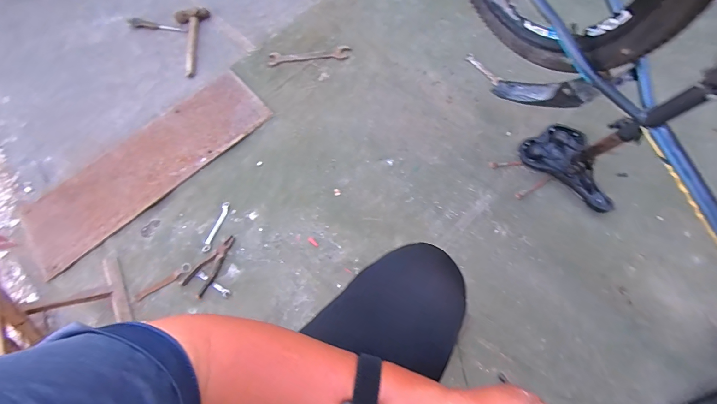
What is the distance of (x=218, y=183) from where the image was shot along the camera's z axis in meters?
0.956

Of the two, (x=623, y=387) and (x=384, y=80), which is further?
(x=384, y=80)

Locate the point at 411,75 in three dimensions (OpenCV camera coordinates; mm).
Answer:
(160, -380, 1026)

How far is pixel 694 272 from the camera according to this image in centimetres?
74.0

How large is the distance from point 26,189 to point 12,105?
357 mm

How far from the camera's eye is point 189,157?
1011 millimetres

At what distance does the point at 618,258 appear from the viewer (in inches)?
30.38

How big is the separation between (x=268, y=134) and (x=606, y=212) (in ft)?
2.965

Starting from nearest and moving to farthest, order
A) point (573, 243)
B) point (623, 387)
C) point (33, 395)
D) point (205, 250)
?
1. point (33, 395)
2. point (623, 387)
3. point (573, 243)
4. point (205, 250)

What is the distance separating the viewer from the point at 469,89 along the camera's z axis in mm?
979

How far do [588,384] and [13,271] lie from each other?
146.7 cm

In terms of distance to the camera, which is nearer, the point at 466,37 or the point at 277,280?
the point at 277,280

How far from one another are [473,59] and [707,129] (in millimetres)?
606

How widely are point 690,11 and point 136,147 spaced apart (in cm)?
125.1

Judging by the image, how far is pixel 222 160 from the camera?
992 mm

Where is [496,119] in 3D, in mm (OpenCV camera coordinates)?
(379, -226, 935)

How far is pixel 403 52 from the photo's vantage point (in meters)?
1.069

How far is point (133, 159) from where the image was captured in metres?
1.031

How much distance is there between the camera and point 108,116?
112.9 centimetres

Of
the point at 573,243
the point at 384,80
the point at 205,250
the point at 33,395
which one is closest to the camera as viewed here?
the point at 33,395

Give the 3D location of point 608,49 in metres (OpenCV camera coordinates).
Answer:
(0.396, -0.242, 0.543)

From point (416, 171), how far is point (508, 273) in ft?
1.096

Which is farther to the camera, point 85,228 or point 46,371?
point 85,228
